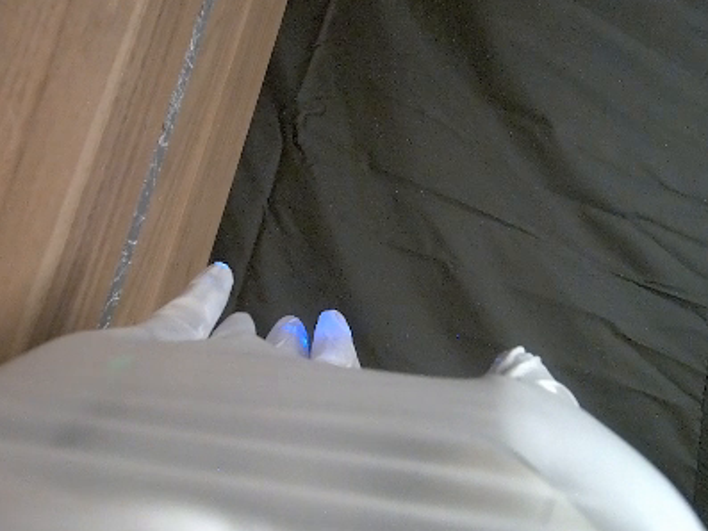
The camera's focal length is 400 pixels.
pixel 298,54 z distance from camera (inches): 23.2
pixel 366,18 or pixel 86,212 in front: pixel 86,212
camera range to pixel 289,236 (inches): 21.4
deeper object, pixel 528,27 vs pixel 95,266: pixel 528,27
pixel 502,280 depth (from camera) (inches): 24.3
